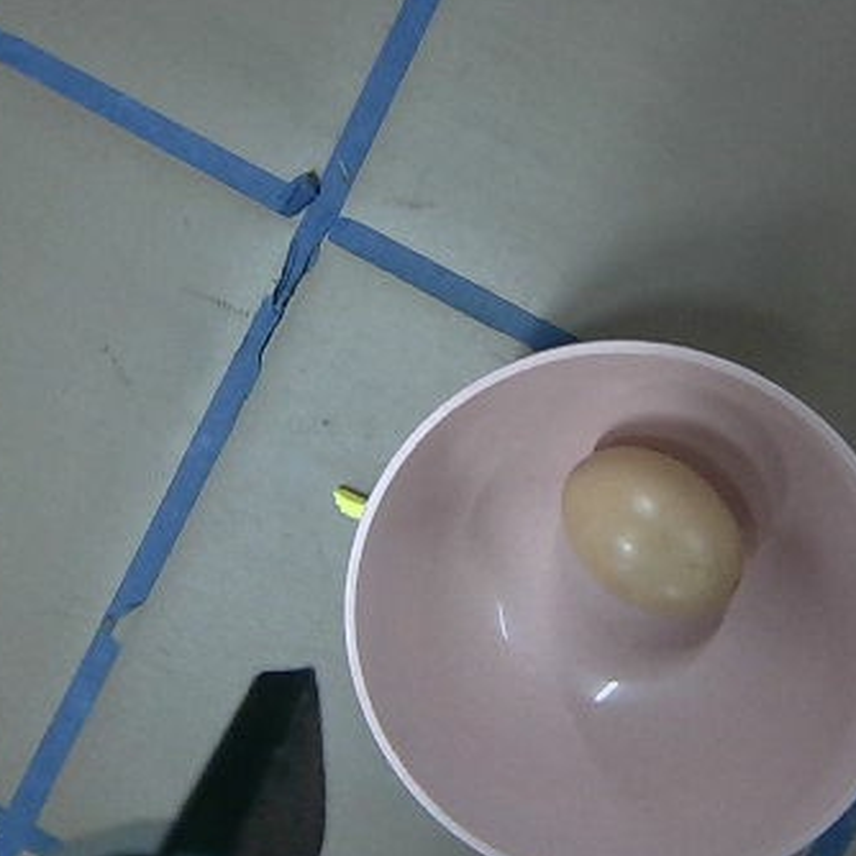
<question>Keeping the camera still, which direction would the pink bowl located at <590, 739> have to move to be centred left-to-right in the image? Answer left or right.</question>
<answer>Left</answer>
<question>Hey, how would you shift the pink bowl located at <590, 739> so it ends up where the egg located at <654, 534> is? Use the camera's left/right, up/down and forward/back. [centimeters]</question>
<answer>Right by 1.8cm; up by 6.8cm; back by 2.4cm</answer>
